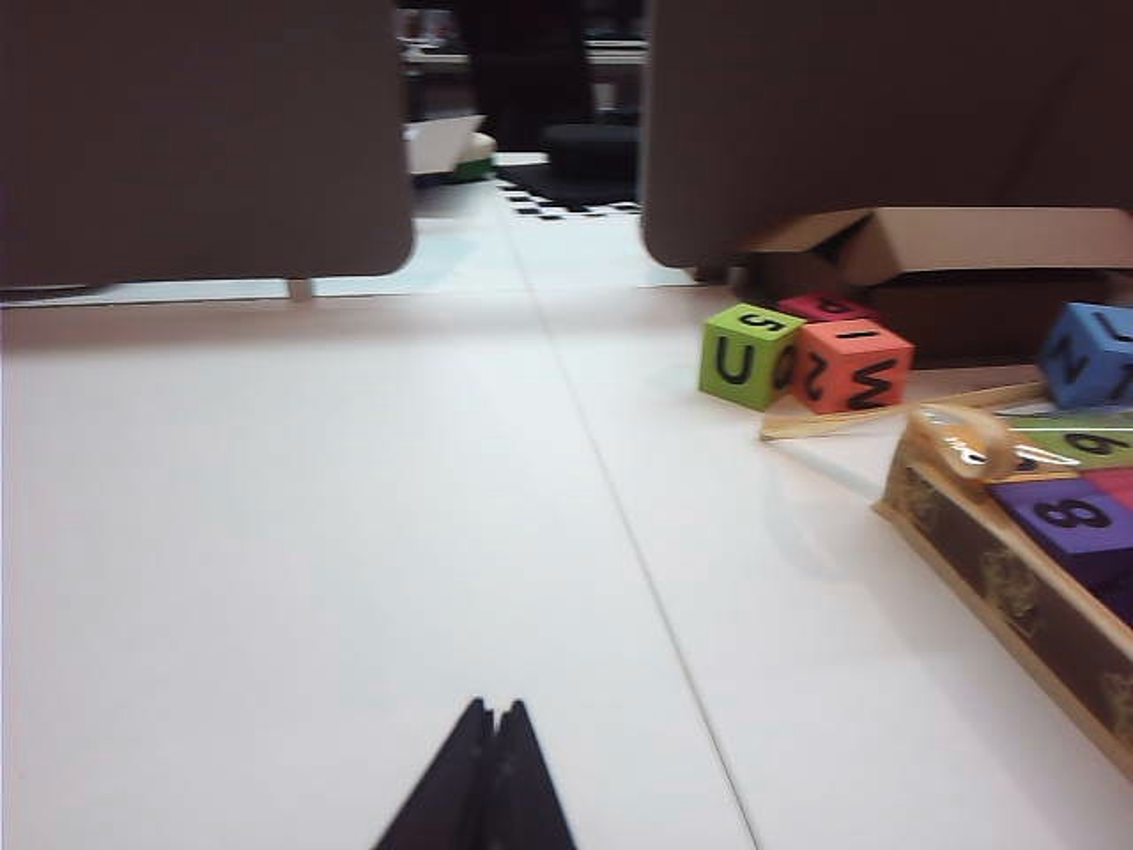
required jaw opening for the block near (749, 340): 6 cm.
